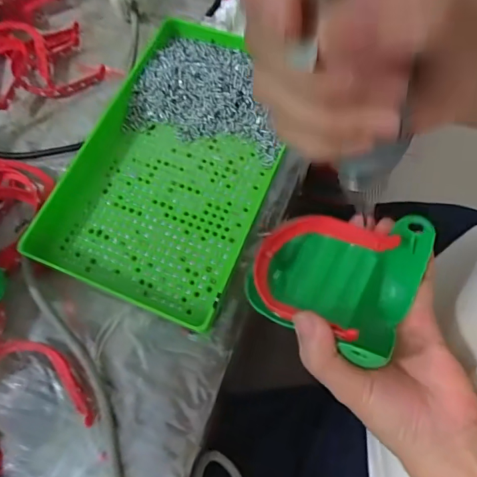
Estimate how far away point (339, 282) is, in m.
0.231
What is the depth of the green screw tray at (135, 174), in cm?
34.3
